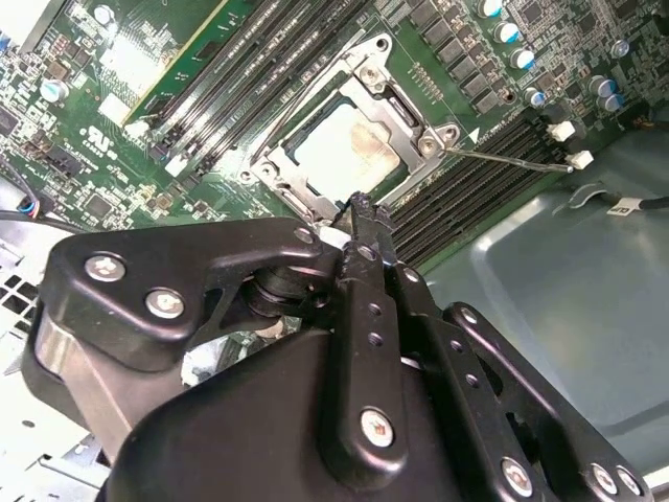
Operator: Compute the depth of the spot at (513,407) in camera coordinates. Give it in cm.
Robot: 9.9 cm
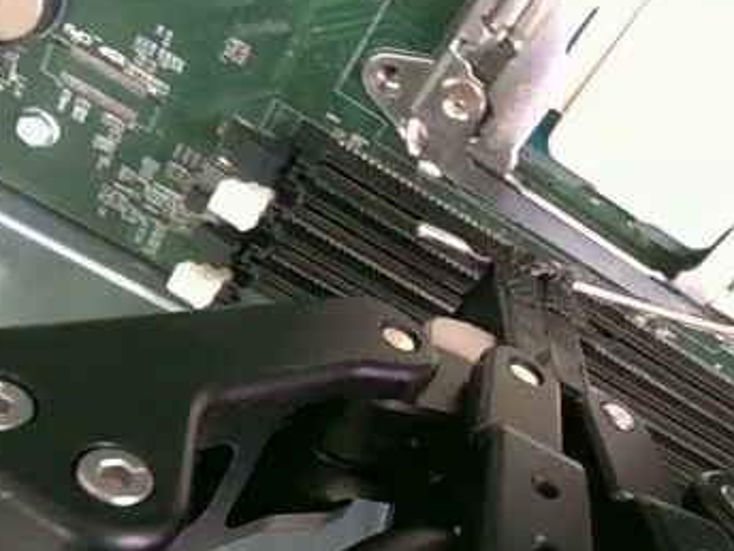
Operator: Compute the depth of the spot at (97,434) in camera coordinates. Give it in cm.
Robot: 7.5 cm
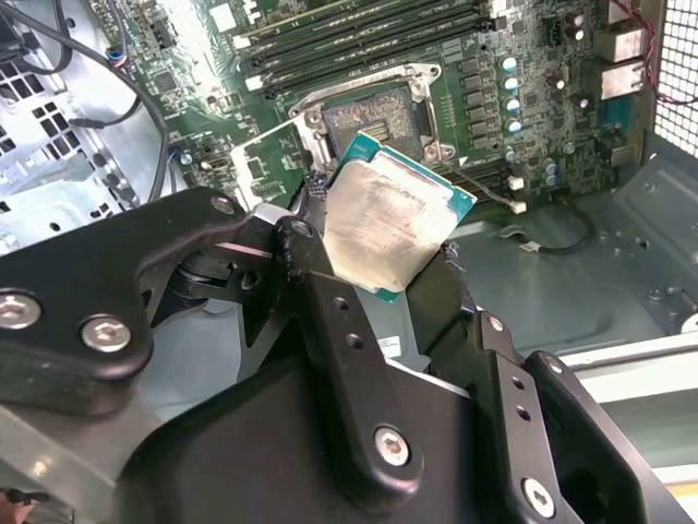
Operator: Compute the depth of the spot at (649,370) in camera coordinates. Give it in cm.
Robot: 21.4 cm
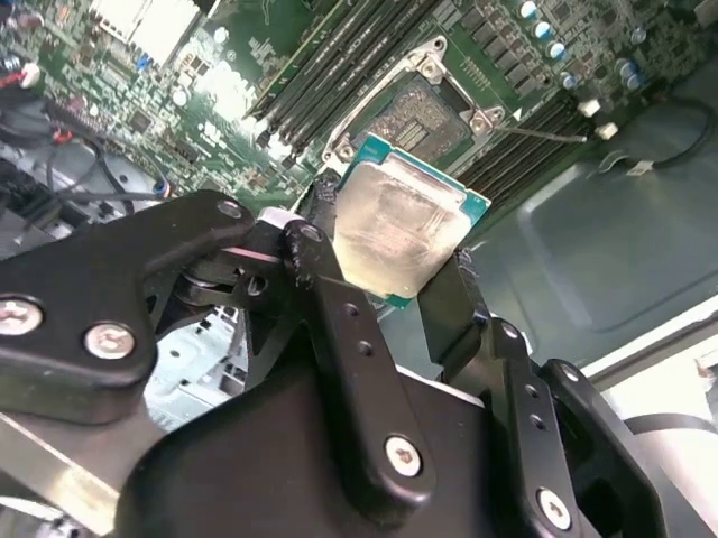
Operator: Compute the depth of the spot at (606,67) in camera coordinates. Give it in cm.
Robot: 25.8 cm
